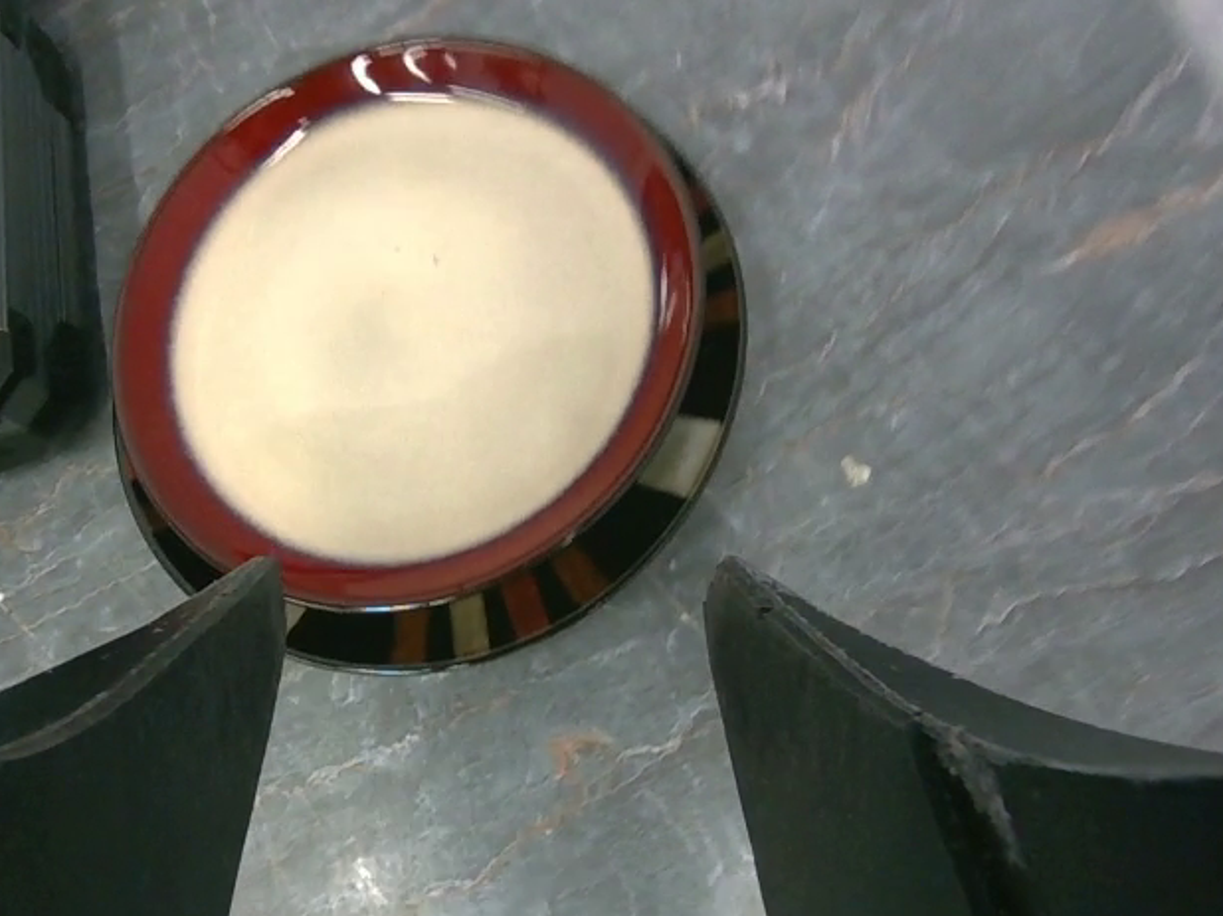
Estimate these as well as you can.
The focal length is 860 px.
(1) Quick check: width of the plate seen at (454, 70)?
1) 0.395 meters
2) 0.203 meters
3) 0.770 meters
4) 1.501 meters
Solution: 2)
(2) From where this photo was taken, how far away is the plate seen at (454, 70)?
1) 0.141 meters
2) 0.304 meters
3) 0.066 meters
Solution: 2)
